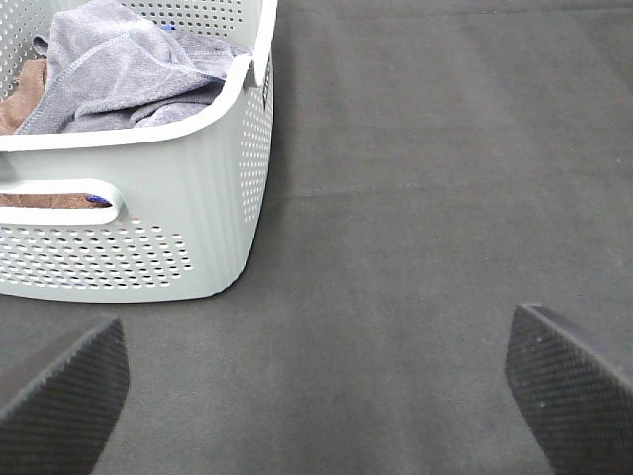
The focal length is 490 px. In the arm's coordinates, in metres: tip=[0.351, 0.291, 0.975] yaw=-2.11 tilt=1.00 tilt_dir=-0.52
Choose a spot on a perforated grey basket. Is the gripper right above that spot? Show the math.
Perforated grey basket: pixel (188, 213)
Spot straight below the gripper: below the image
Gap right in the image ~ -0.079 m
Gap up in the image ~ 0.137 m
Image right, in the arm's axes = (cos(yaw), sin(yaw)) = (cos(-2.11), sin(-2.11)) = (-0.513, -0.858)
Image up, in the arm's axes = (-sin(yaw), cos(yaw)) = (0.858, -0.513)
Move = gap right * image right + gap up * image up = -0.079 * (-0.513, -0.858) + 0.137 * (0.858, -0.513) = (0.158, -0.002) m
Goal = tip + move = (0.351, 0.291) + (0.158, -0.002) = (0.509, 0.289) m
Length of the move = sqrt(0.158**2 + (-0.002)**2) = 0.158 m
Lined up (within 0.02 m)? 0.158 >= 0.02, so no
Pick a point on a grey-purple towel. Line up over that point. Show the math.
Grey-purple towel: pixel (124, 69)
Spot straight below the gripper: below the image
Gap right in the image ~ -0.171 m
Gap up in the image ~ 0.319 m
Image right, in the arm's axes = (cos(yaw), sin(yaw)) = (cos(-2.11), sin(-2.11)) = (-0.513, -0.858)
Image up, in the arm's axes = (-sin(yaw), cos(yaw)) = (0.858, -0.513)
Move = gap right * image right + gap up * image up = -0.171 * (-0.513, -0.858) + 0.319 * (0.858, -0.513) = (0.361, -0.017) m
Goal = tip + move = (0.351, 0.291) + (0.361, -0.017) = (0.712, 0.274) m
Length of the move = sqrt(0.361**2 + (-0.017)**2) = 0.361 m
Lined up before the move (within 0.02 m)? 0.361 >= 0.02, so no
